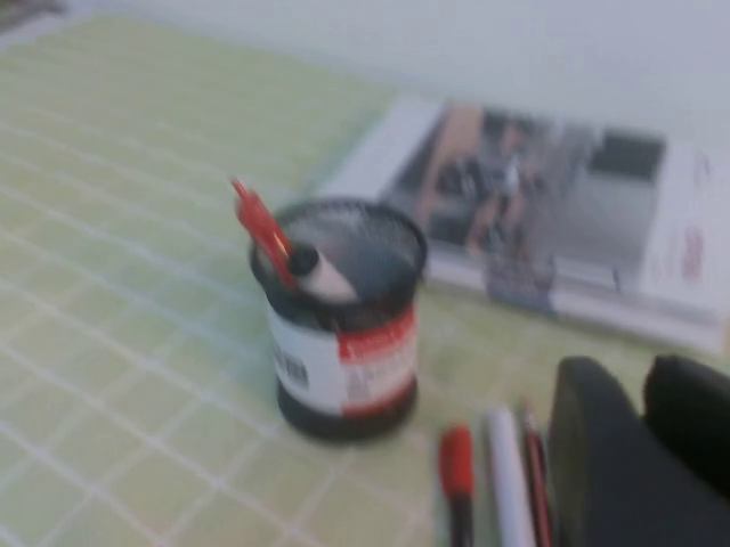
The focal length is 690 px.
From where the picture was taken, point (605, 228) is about 0.485 m away.
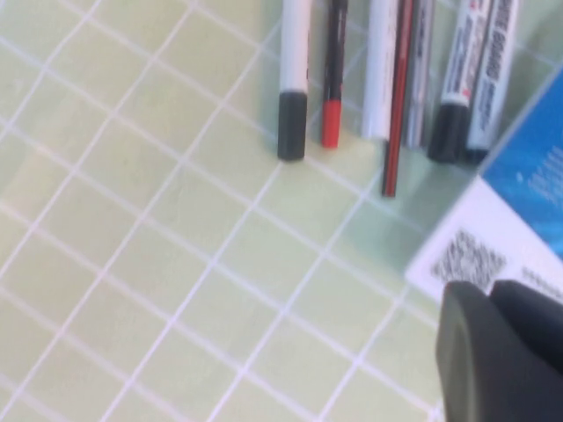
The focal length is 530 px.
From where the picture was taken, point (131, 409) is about 0.289 m away.
